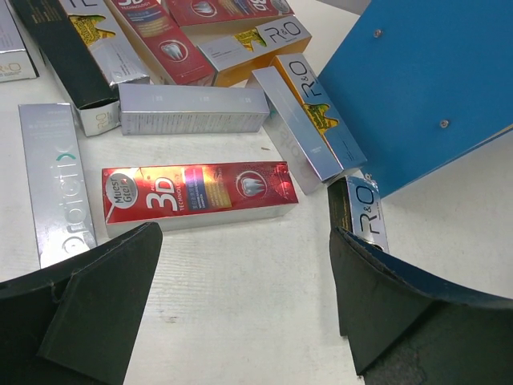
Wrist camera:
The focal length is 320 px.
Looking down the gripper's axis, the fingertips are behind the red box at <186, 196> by 0.111m.
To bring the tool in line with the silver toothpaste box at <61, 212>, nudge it left.
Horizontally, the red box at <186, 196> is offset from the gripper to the left.
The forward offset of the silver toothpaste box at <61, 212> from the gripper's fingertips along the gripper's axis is 0.073m.
